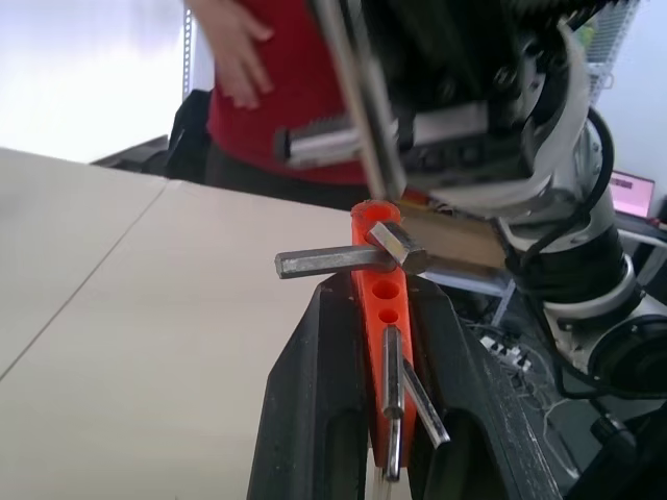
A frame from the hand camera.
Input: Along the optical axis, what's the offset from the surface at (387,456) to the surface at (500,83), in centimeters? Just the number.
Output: 4.0
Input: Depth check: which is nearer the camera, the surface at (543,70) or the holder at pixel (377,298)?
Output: holder at pixel (377,298)
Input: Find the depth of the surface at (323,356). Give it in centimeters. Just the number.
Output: 6.5
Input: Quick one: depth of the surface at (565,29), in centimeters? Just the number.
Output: 12.4
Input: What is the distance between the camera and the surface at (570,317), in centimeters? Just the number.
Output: 25.6
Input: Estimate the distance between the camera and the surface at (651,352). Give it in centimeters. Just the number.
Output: 23.9
